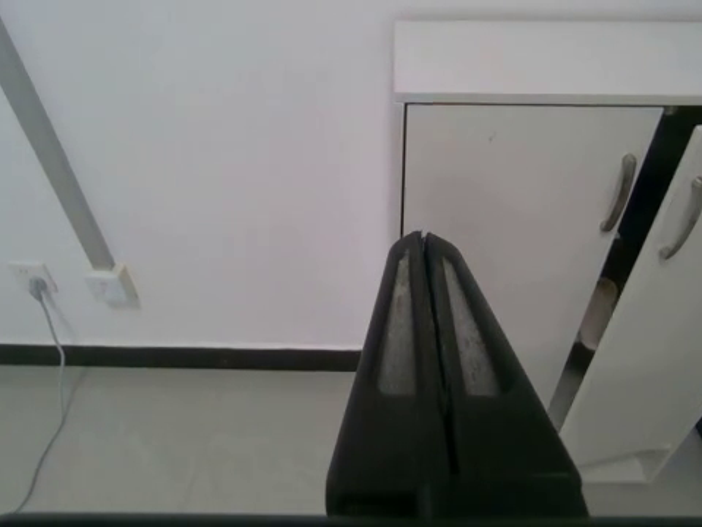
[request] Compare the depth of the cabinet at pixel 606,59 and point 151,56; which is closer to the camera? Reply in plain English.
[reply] The cabinet at pixel 606,59 sits closer.
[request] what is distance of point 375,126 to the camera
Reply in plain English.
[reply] Roughly 644 mm from the viewpoint.
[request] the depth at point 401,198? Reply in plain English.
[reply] Its depth is about 426 mm.
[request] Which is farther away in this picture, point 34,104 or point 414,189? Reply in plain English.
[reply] Point 34,104, by depth.
